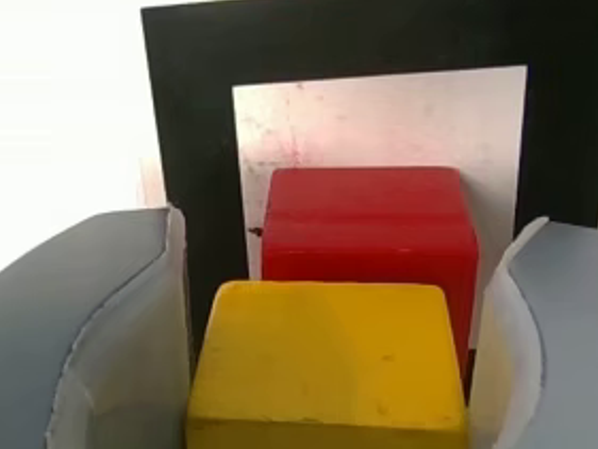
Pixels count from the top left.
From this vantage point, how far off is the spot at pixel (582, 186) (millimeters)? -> 194 millimeters
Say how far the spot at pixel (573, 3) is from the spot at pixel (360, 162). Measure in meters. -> 0.052 meters
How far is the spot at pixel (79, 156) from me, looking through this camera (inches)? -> 7.6 inches
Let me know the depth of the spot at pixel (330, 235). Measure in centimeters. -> 15.8 centimeters
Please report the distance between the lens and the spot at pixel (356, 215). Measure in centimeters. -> 16.5 centimeters
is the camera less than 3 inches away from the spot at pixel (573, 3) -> No
